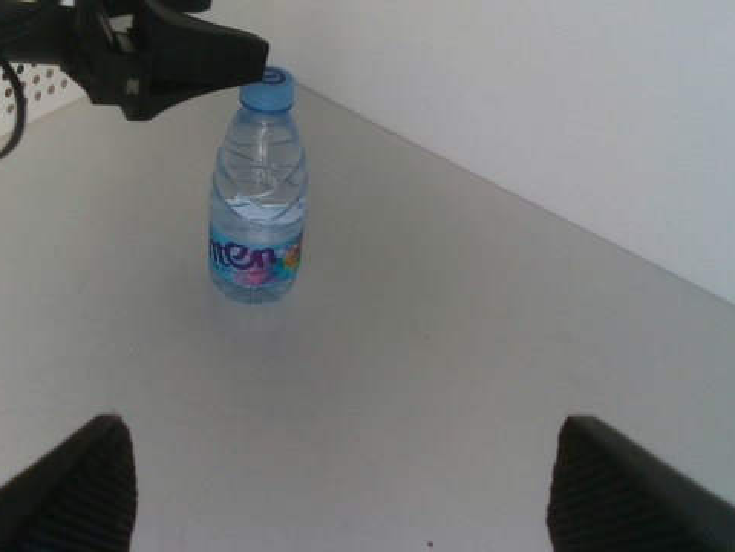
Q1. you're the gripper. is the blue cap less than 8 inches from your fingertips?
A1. nope

